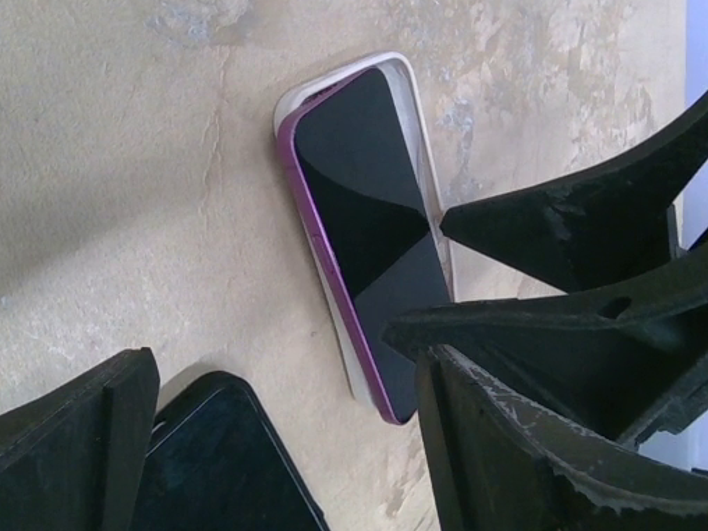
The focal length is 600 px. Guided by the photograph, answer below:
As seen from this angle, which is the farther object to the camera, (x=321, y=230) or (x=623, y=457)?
(x=321, y=230)

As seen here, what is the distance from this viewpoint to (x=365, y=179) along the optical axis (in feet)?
0.815

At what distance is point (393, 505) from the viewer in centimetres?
31.9

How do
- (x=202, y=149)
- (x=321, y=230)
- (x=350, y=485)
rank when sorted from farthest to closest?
(x=350, y=485) → (x=321, y=230) → (x=202, y=149)

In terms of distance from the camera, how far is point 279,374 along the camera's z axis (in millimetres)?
245

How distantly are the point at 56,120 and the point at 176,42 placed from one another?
47 millimetres

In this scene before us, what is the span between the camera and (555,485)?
0.071m

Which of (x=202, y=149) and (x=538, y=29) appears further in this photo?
(x=538, y=29)

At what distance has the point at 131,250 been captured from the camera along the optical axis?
0.620 feet

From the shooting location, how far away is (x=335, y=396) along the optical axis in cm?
27.2

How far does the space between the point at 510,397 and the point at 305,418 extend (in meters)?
0.165

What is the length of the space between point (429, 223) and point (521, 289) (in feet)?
0.402

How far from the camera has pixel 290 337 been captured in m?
0.246

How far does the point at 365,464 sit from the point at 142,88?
8.02 inches

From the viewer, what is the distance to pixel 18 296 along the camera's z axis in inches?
6.54

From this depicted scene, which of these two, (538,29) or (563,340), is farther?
(538,29)

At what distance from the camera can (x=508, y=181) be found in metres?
0.352

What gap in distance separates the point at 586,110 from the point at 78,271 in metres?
0.350

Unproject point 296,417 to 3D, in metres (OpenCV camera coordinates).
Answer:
(-0.025, 0.065, 0.256)

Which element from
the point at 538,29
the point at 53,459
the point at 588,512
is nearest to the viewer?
the point at 588,512

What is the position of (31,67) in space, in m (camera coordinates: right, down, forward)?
(-0.089, -0.055, 0.159)

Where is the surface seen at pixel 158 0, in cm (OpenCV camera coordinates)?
(-6.1, -8.3, 18.2)

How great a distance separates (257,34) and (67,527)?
0.171 metres
